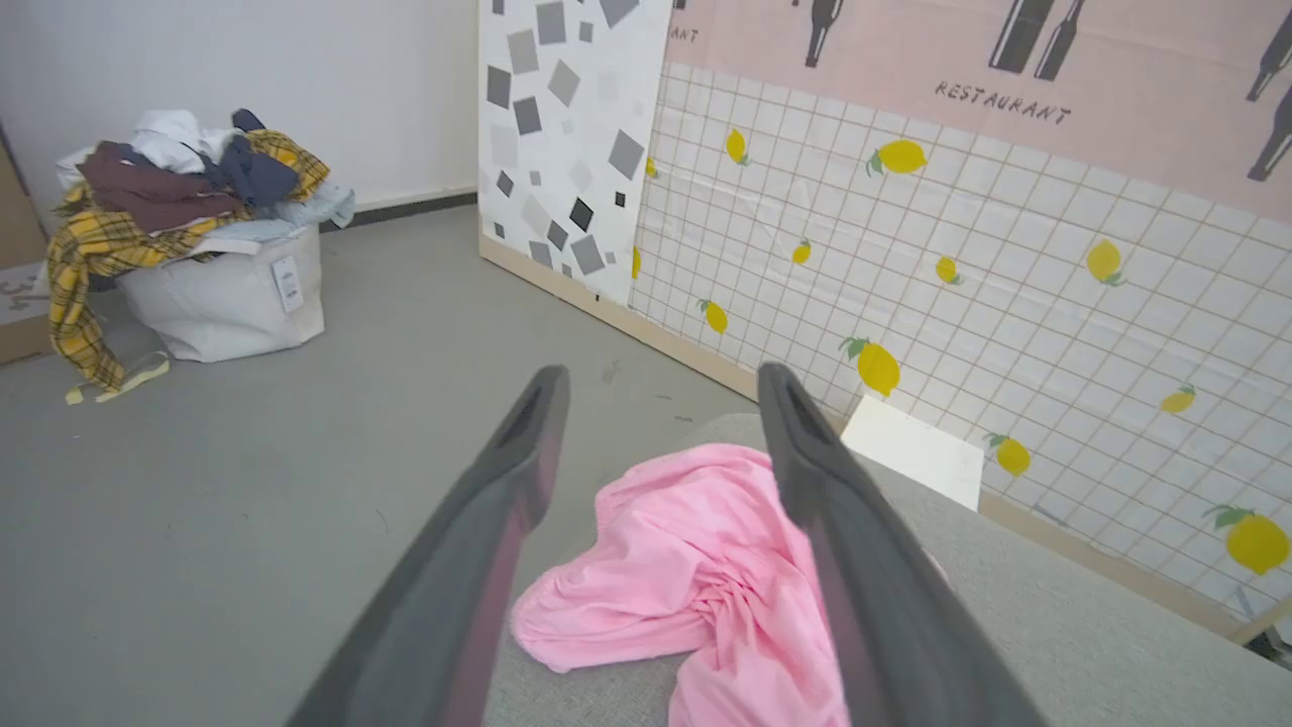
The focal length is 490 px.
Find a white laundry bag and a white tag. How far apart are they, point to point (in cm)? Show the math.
White laundry bag: pixel (230, 306), depth ≈ 92.1 cm
White tag: pixel (285, 269), depth ≈ 96.0 cm
Gap in the image plane ≈ 11.2 cm
Depth gap = 96.0 - 92.1 = 3.9 cm
Total distance = √(gap in the image plane² + depth gap²) = √(11.2² + 3.9²) = 11.9 cm
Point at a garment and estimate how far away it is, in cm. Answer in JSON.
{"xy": [168, 198], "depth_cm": 76.7}
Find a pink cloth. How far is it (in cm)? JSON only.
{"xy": [692, 579], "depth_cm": 29.6}
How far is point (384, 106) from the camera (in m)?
1.49
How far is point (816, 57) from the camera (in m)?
0.78
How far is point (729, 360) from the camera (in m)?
1.10
